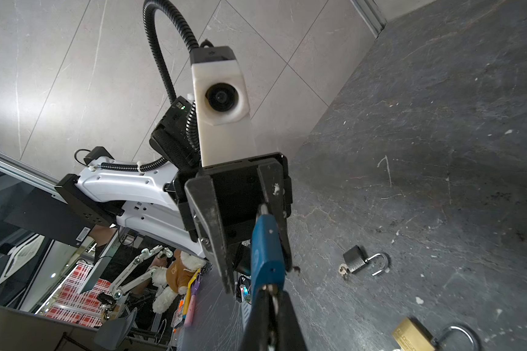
[request] If pixel rows were numbered from the bottom of the photo upward, which of the small silver key at (343, 269) or the brass padlock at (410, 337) would sit on a higher-numbered row?
[reply] the small silver key
[request] Should a hand pushing the brass padlock toward the gripper rest on its left side, camera's view?
[reply] no
[request] Suppose you list the objects from nearest to farthest relative to the camera. Is the small silver key at (343, 269) listed later than the brass padlock?
[reply] yes
[request] If the image were displayed upside down on a monitor, which of the small silver key at (343, 269) or the brass padlock would a viewer see further down the screen?
[reply] the small silver key
[request] Gripper's trailing side when heading for the small silver key at (343, 269), camera view: left or right?
[reply] left
[request] Which side edge of the frame is the brass padlock closest to: left or right?
[reply] right
